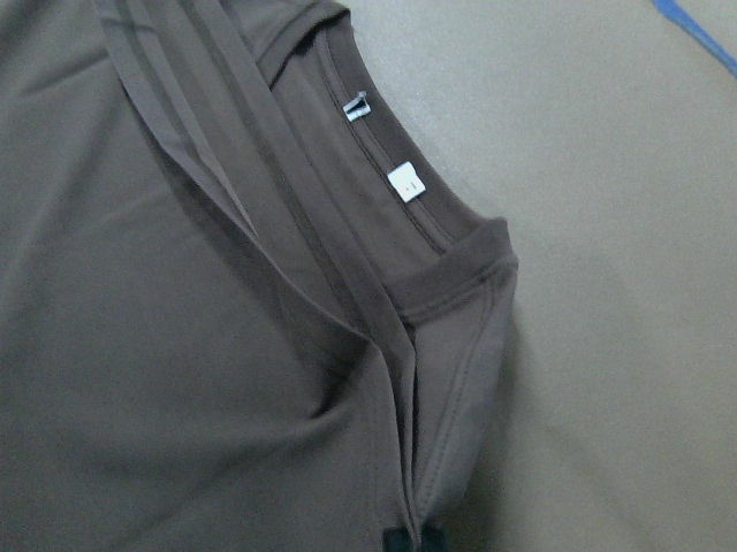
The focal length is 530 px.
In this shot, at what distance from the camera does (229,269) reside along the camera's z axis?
261 mm

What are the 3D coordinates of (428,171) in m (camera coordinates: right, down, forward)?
(0.028, -0.049, 0.256)

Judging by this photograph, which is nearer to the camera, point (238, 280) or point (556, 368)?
point (556, 368)

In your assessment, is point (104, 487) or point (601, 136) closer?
point (104, 487)

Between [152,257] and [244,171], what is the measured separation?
0.063 meters

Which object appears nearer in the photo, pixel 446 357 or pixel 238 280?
pixel 446 357

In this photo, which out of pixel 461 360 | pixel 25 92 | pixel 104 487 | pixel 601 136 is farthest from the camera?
pixel 25 92

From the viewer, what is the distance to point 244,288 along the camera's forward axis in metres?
0.257

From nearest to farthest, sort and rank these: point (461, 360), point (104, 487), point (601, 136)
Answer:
point (461, 360) < point (104, 487) < point (601, 136)

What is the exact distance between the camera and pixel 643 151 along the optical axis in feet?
0.813

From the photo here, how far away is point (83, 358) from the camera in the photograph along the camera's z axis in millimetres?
255

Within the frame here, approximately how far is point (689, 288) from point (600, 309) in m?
0.037

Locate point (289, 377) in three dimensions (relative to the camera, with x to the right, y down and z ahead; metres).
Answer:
(-0.036, 0.047, 0.239)

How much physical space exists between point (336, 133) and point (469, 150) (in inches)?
2.67

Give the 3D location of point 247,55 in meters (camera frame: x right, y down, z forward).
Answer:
(-0.069, -0.123, 0.298)

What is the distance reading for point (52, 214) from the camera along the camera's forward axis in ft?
0.932

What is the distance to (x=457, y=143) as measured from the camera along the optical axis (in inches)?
10.44

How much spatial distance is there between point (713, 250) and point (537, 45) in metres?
0.134

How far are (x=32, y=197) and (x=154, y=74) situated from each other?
3.77 inches

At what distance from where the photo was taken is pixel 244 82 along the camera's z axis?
0.952 ft

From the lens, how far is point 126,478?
0.231 meters

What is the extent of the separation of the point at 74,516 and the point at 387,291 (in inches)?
6.61

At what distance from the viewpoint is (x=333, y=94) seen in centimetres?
28.8
